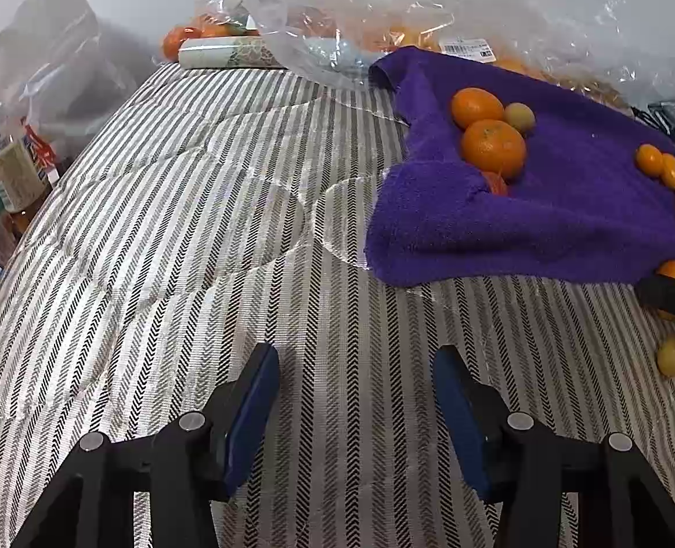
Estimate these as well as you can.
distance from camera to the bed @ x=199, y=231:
16 centimeters
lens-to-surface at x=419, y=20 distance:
29 centimeters
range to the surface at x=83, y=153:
20 centimeters
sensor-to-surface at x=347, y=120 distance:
24 centimeters
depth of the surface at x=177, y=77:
28 centimeters
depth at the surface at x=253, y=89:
26 centimeters
